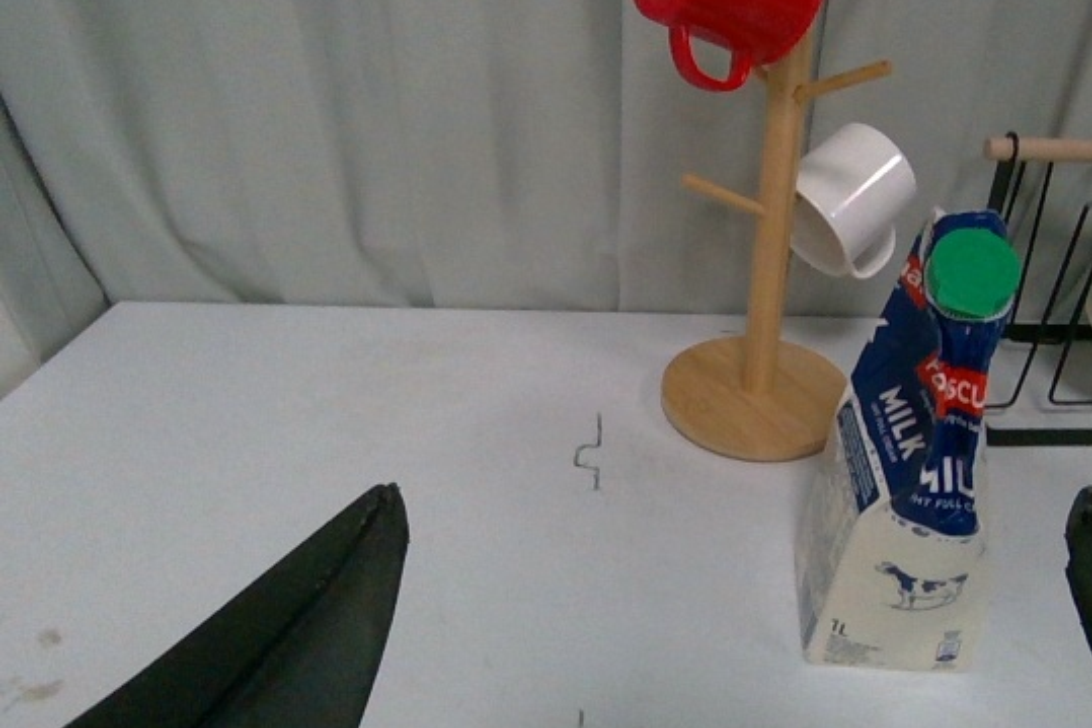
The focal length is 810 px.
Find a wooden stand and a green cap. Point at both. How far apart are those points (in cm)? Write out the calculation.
Wooden stand: at (754, 396), depth ≈ 52.5 cm
Green cap: at (975, 270), depth ≈ 27.6 cm
Gap across the image ≈ 7.8 cm
Depth gap = 52.5 - 27.6 = 24.9 cm
Total distance = √(gap across the image² + depth gap²) = √(7.8² + 24.9²) = 26.1 cm
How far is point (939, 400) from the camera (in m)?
0.287
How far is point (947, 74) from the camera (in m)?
0.500
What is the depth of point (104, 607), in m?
0.398
